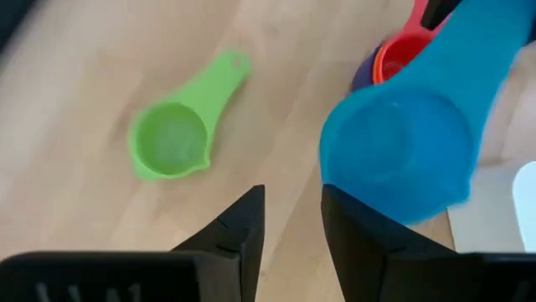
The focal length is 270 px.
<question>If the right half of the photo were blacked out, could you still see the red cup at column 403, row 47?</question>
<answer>No</answer>
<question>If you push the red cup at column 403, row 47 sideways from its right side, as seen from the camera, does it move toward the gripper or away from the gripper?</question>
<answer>Toward the gripper</answer>
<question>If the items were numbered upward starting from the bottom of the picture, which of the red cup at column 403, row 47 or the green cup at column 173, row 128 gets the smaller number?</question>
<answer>The green cup</answer>
